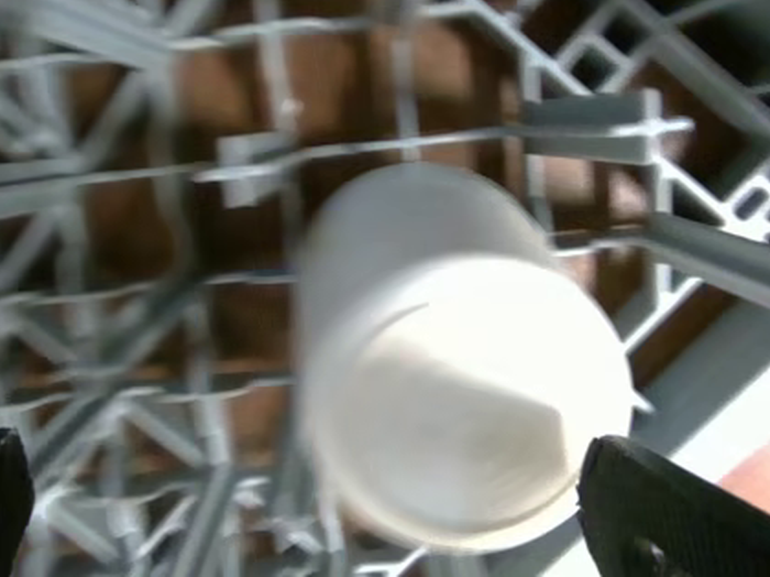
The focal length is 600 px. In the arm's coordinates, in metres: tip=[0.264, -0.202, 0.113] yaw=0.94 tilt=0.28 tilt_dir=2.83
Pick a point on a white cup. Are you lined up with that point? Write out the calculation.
White cup: at (461, 374)
Where the gripper would land: (337, 291)
Gap right in the image: about 0.028 m
Gap up in the image: about 0.008 m, ignoring height (the point only appears below the landing spot because of the viewpoint)
Image right, in the arm's axes = (cos(yaw), sin(yaw)) = (cos(0.94), sin(0.94)) = (0.590, 0.808)
Image up, in the arm's axes = (-sin(yaw), cos(yaw)) = (-0.808, 0.590)
Move = gap right * image right + gap up * image up = 0.028 * (0.590, 0.808) + 0.008 * (-0.808, 0.590) = (0.010, 0.027) m
Target = tip + move = (0.264, -0.202) + (0.010, 0.027) = (0.274, -0.175) m
Length of the move = sqrt(0.010^2 + 0.027^2) = 0.029 m
Lined up (within 0.02 m)? 0.029 >= 0.02, so no
